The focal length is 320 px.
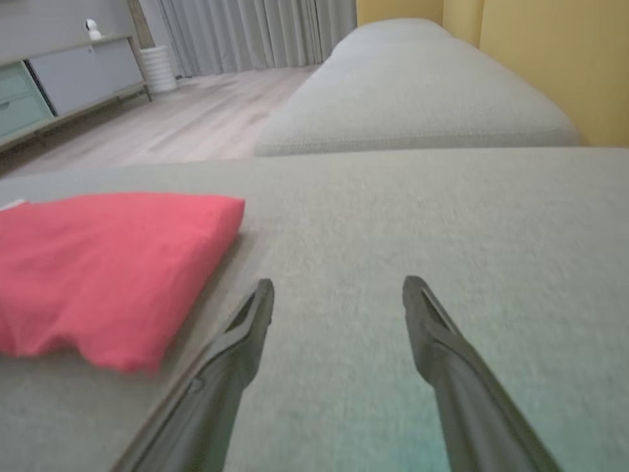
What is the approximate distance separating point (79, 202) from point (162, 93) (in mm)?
3389

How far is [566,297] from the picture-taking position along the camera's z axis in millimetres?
159

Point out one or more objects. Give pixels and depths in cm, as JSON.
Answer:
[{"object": "garment", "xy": [65, 275], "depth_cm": 18.0}]

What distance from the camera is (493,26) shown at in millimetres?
1102

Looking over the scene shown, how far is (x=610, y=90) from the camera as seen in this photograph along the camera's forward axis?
45.8 cm

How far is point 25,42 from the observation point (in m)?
2.171

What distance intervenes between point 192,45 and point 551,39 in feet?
12.342

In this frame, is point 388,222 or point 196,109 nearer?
point 388,222

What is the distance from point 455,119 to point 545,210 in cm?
33.8

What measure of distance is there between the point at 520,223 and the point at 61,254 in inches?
11.35

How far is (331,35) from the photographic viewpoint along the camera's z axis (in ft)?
10.750

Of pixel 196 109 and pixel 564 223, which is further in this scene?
pixel 196 109

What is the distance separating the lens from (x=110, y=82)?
2.463 m

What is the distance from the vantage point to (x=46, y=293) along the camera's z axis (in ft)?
0.563

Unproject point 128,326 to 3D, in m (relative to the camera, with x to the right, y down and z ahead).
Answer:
(-0.085, 0.042, 0.150)

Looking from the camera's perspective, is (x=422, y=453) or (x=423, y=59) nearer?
(x=422, y=453)

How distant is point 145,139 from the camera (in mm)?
1957

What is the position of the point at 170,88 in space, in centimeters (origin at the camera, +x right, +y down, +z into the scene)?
(-132.1, -135.1, 314.7)
